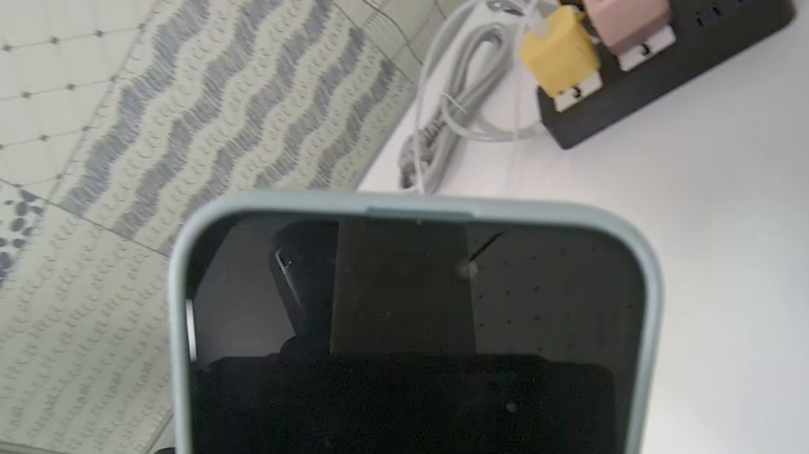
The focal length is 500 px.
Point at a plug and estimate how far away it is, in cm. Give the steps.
Position in the image: (557, 48)
Endpoints: (543, 27), (590, 91)
Span in pixels = √((590 - 543)² + (91 - 27)²) = 79 px
True span ≈ 5.6 cm
Depth = focal length · true span / span in pixels = 500 · 5.6 / 79 = 35.4 cm
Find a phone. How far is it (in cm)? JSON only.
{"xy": [413, 351], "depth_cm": 8.1}
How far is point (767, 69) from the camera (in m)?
0.312
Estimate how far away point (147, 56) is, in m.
0.528
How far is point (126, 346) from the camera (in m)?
0.672
